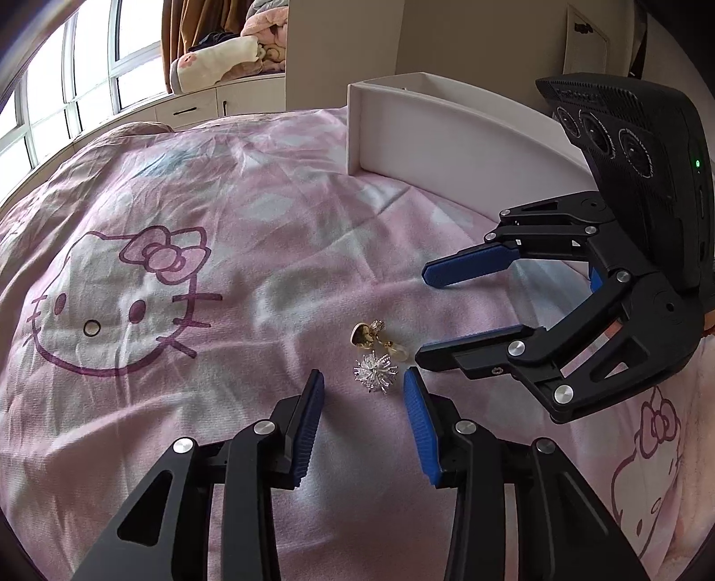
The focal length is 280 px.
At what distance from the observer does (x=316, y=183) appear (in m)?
0.227

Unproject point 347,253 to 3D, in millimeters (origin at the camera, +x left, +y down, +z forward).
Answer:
(8, -37, 178)

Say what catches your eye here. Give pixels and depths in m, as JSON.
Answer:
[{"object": "silver starburst brooch", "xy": [376, 372], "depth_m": 0.129}, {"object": "pink cartoon-cat bedspread", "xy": [188, 215], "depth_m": 0.178}, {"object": "gold heart earring", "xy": [363, 335], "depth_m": 0.139}, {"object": "white tray", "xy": [452, 148], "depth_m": 0.196}]

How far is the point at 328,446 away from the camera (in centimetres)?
10.4

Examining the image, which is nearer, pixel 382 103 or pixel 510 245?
pixel 510 245

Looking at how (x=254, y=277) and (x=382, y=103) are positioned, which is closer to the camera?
(x=254, y=277)

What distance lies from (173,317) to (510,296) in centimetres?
20.8

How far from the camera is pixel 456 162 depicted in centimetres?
20.5

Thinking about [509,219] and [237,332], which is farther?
[509,219]

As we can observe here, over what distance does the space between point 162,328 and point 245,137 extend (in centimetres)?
30.6

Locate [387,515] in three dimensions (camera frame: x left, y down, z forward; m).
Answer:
(-0.011, 0.081, 0.085)

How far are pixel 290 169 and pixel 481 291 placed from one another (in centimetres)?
20.8

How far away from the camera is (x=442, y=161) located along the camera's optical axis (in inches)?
8.35

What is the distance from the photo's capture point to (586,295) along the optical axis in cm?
17.1

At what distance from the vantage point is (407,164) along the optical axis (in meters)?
0.236

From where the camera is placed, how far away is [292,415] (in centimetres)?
8.6

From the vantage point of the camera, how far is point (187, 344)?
121mm

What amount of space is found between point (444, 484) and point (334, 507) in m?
0.051
